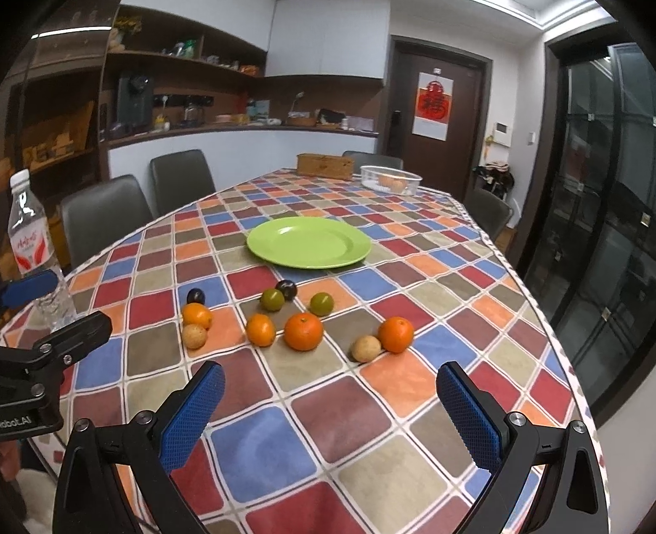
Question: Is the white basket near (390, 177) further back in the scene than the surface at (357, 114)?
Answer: No.

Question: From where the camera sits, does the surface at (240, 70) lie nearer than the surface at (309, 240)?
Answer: No.

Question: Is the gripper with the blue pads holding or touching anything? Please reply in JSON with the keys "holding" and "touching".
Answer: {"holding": null, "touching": null}

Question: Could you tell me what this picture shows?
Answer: A robot gripper reaches over a table with a colourful checked tablecloth, where small fruits and a plate are laid out in a room with kitchen cabinets and dark doors.

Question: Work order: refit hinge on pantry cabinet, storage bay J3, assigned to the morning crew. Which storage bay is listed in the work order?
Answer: Bay J3

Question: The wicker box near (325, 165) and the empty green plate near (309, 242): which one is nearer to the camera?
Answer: The empty green plate.

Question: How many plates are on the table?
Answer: Just one

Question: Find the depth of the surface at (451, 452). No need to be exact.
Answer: 16 cm.

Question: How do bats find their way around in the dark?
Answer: Many bats use echolocation, making high-pitched calls and listening for the echoes.

